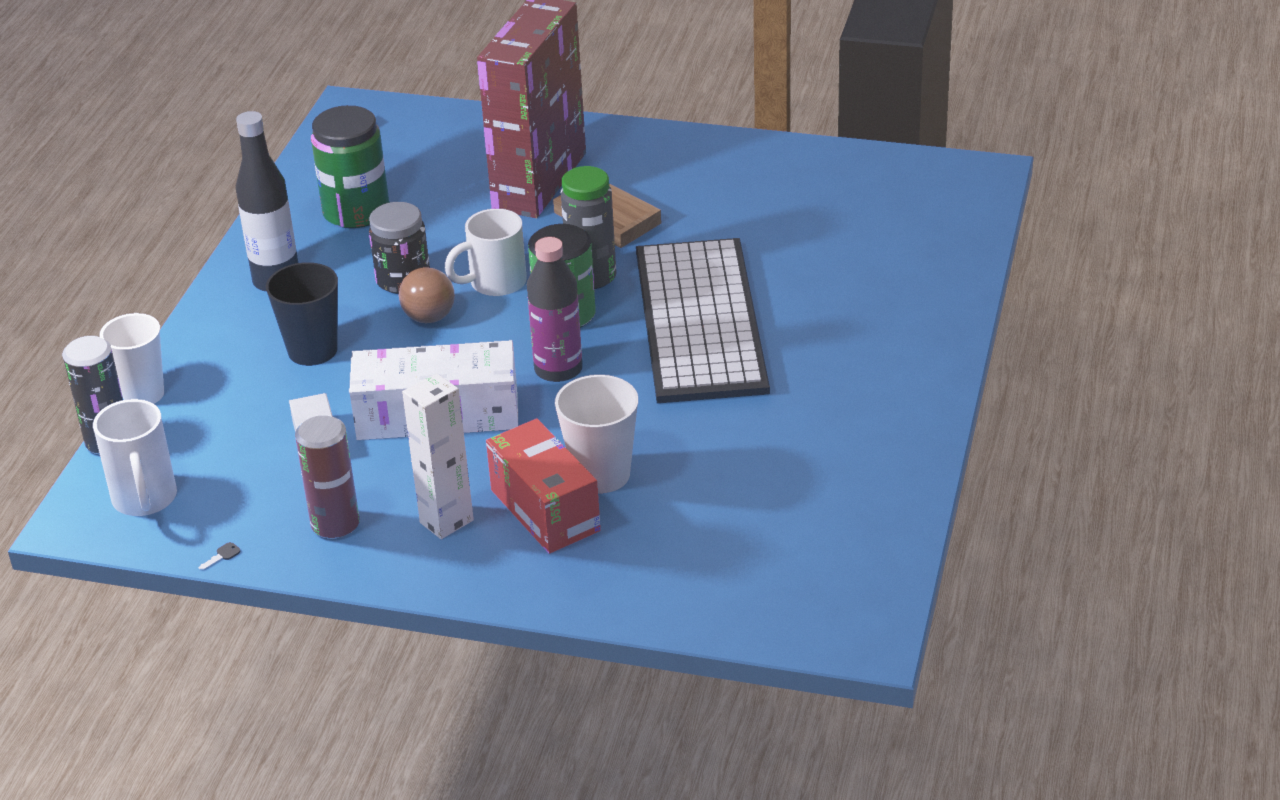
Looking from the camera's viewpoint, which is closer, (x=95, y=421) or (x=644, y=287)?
(x=95, y=421)

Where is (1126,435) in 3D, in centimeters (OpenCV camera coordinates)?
(78.4, 5.7, 372.5)

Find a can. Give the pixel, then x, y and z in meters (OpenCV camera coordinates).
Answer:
(91, 382), at (-0.602, -0.019, 2.535)

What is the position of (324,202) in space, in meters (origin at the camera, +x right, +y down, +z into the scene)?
(-0.400, -0.250, 2.928)

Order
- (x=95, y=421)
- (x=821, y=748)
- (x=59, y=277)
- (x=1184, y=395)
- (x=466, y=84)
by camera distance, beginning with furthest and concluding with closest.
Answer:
(x=466, y=84) > (x=59, y=277) > (x=1184, y=395) > (x=821, y=748) > (x=95, y=421)

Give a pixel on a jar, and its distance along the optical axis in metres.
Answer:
(592,216), 2.743 metres

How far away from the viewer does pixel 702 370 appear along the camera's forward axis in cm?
265.3

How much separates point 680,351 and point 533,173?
361 mm

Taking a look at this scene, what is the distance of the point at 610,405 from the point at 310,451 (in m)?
0.338

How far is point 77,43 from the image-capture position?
15.963ft

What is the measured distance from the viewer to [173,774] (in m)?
3.232

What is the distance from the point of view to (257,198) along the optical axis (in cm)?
275.2

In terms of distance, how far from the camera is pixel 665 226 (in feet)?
9.564

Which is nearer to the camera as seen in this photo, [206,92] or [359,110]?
[359,110]

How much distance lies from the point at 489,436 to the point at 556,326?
0.147 meters

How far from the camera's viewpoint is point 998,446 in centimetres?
371.6

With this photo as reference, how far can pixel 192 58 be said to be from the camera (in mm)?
4797

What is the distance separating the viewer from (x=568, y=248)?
2.693m

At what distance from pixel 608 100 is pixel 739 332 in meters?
1.969
